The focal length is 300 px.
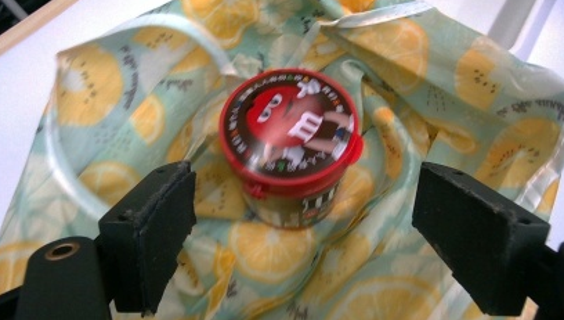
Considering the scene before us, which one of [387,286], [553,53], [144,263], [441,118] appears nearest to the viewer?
[144,263]

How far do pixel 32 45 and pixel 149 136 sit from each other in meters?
0.246

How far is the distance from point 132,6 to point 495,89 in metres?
0.338

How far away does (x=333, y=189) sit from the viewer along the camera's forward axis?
0.146 metres

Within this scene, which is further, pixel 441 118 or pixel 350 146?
pixel 441 118

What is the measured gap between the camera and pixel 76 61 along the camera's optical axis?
0.145 m

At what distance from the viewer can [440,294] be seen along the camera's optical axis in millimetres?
109

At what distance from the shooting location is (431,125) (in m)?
0.189

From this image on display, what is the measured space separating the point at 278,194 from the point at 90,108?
0.352 ft

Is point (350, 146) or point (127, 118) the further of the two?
point (127, 118)

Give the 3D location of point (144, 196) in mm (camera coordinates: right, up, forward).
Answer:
(-34, -9, 73)

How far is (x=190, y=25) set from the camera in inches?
5.39

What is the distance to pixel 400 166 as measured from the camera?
17.3 cm

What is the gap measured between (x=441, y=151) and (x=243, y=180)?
0.121 m

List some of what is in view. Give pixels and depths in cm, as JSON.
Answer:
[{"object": "small red-lidded candy tub", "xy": [289, 148], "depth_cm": 12.9}, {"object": "lemon-print cloth", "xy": [401, 76], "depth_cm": 17.5}]

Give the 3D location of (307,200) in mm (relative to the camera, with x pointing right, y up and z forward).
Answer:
(12, -19, 140)

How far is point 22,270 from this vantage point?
116 mm

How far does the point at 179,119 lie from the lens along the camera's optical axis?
0.156 m
